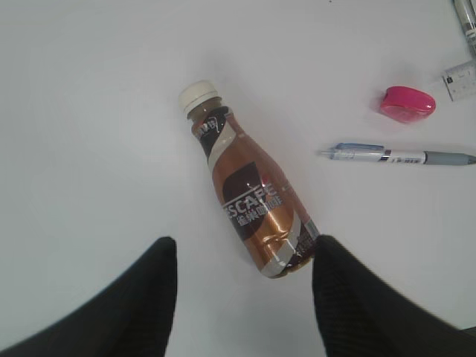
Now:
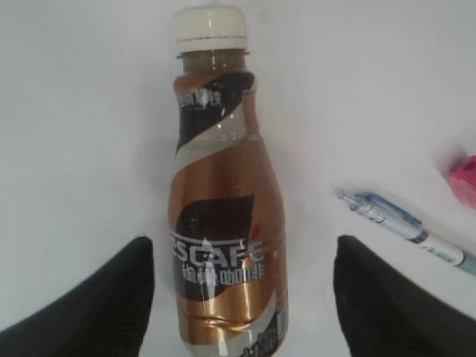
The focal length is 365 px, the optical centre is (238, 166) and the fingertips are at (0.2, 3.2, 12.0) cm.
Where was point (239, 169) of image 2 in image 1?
[240, 152]
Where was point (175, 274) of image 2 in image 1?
[237, 231]
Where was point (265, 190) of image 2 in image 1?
[259, 157]
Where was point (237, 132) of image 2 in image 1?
[231, 136]
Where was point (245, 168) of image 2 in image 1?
[243, 150]
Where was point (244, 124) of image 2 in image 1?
[233, 131]
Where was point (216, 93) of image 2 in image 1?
[211, 121]
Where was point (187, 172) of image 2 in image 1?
[216, 167]
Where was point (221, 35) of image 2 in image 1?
[201, 95]
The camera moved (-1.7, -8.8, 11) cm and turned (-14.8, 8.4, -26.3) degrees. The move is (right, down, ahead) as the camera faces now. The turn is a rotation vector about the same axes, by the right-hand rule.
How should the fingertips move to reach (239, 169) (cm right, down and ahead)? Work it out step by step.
Same point in image 1: (240, 152)
Lens distortion: small
With the camera's turn undone = (240, 152) rotated by (14.8, -8.4, 26.3) degrees = (215, 47)
Shift in y = 47 - 169 = -122 px
Pixels from centre = 47 - 166 = -119 px
Depth = (focal length × move down - pixels from centre × move ahead) / shift = (365 × (-8.8) - (-119) × 11) / (-122) = (-3212 - (-1309)) / (-122) = -1903 / (-122) = 15.6 cm
Right of the camera = (x - centre x) × depth / focal length = (239 - 238) × 15.6 / 365 = 0.0 cm
Down from the camera = (y - centre y) × depth / focal length = (169 - 166) × 15.6 / 365 = 0.1 cm
From the fingertips = (right, down, depth) - fingertips = (0.0, 0.1, 15.6) - (0.2, 3.2, 12.0) = (-0.2, -3.1, 3.6) cm
Between the fingers? no
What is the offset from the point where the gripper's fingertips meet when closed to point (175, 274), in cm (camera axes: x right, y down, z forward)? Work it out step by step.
Same point in image 1: (237, 231)
Lens distortion: small
With the camera's turn undone = (237, 231) rotated by (14.8, -8.4, 26.3) degrees = (177, 120)
Shift in y = 120 - 274 = -154 px
Pixels from centre = 120 - 166 = -46 px
Depth = (focal length × move down - pixels from centre × move ahead) / shift = (365 × (-8.8) - (-46) × 11) / (-154) = (-3212 - (-506)) / (-154) = -2706 / (-154) = 17.6 cm
Right of the camera = (x - centre x) × depth / focal length = (175 - 238) × 17.6 / 365 = -3.0 cm
Down from the camera = (y - centre y) × depth / focal length = (274 - 166) × 17.6 / 365 = 5.2 cm
From the fingertips = (right, down, depth) - fingertips = (-3.0, 5.2, 17.6) - (0.2, 3.2, 12.0) = (-3.2, 2.0, 5.6) cm
Between the fingers? no
